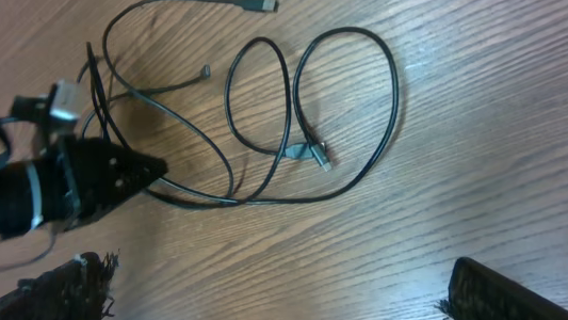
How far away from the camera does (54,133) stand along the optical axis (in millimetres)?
320

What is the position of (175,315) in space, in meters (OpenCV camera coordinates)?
(-0.147, 0.210, 0.474)

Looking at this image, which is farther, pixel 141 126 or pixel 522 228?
pixel 141 126

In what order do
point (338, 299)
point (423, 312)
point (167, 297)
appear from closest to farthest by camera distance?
point (423, 312) < point (338, 299) < point (167, 297)

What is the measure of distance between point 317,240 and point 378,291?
0.079m

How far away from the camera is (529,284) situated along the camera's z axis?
296 millimetres

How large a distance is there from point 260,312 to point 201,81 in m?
0.279

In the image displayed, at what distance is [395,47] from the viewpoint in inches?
12.02

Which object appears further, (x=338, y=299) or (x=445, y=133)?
(x=338, y=299)

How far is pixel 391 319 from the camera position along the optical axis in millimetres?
351

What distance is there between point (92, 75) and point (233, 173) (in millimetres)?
236

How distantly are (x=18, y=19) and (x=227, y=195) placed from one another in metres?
0.430

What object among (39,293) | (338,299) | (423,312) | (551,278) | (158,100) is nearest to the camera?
(39,293)

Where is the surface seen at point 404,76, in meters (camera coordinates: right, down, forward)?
(0.108, -0.075, 0.307)

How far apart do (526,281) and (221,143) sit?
1.054ft

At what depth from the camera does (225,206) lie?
0.410 m

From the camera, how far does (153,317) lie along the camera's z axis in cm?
49.2

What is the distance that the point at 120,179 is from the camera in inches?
12.53

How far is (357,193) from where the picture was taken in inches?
13.50

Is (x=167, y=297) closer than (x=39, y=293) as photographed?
No

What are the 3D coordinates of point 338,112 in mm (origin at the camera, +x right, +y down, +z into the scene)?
(53, -47, 337)

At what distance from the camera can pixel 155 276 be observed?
1.567 feet

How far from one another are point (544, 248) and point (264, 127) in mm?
273
